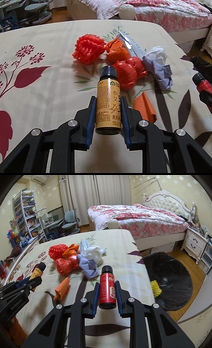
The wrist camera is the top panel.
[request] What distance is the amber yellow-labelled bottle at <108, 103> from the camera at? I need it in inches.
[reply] 4.1 inches
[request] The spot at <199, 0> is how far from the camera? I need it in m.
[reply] 1.271 metres
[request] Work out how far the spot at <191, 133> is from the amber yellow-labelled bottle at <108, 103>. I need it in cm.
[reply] 15.4 centimetres
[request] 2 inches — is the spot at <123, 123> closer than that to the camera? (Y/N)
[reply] N
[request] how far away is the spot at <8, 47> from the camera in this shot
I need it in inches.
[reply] 10.8 inches
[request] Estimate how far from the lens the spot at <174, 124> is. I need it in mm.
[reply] 163 millimetres
